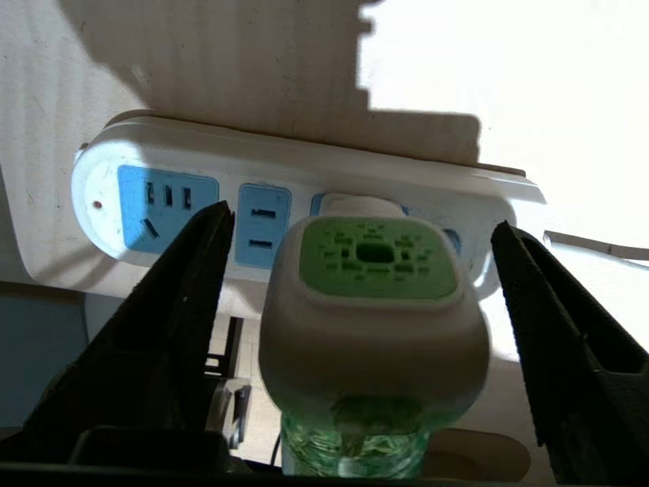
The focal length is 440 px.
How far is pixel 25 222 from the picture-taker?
20.0 centimetres

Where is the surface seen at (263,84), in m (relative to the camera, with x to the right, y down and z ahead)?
(-0.024, -0.062, 0.172)

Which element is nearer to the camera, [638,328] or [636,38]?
[636,38]

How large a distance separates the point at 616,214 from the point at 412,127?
0.330 feet

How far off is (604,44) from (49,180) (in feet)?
0.77

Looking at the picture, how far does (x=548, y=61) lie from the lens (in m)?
0.16

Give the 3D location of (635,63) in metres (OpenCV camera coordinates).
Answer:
(0.117, -0.068, 0.161)

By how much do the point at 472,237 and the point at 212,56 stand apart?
0.12 meters

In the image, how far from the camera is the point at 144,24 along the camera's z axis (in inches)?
6.50

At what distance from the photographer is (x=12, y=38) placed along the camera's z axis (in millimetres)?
169

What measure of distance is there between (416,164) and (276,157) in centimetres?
5.5

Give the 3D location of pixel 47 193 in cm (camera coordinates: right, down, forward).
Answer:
(-12.5, -2.3, 19.5)

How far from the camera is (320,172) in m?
0.16

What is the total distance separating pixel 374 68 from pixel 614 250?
0.14m

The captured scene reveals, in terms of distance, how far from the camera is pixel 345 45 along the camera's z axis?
164mm

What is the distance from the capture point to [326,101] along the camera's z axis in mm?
173

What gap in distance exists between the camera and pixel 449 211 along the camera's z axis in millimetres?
165

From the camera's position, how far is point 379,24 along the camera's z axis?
0.524ft

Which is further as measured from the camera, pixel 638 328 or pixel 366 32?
pixel 638 328

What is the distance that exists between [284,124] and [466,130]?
74 millimetres
